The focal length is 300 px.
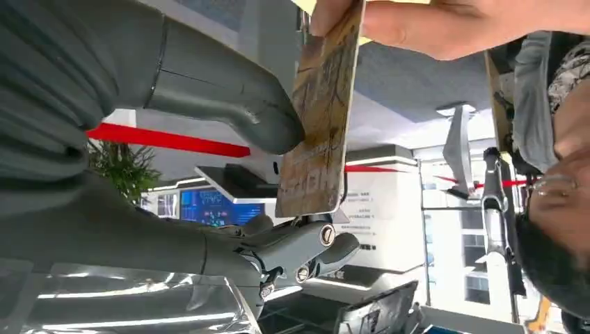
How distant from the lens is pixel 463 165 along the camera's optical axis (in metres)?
3.507

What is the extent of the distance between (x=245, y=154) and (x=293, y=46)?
516 mm

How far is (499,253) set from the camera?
5.422 feet

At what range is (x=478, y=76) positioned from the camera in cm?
273.2

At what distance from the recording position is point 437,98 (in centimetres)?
332.7

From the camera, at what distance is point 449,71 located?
8.589 ft

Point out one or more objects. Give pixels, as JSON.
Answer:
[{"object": "brown patterned card", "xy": [320, 118]}]

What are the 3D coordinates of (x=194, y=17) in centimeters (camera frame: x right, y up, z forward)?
(-58.0, 87.3, 171.5)

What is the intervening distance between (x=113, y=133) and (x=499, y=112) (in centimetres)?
219.4

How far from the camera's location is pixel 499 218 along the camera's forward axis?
5.471 feet

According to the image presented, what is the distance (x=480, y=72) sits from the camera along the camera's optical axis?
264.2cm

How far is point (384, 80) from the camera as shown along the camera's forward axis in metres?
2.790

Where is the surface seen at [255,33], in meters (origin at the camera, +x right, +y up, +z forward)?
(-0.157, 0.535, 1.185)

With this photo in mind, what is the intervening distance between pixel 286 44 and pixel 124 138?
748 millimetres
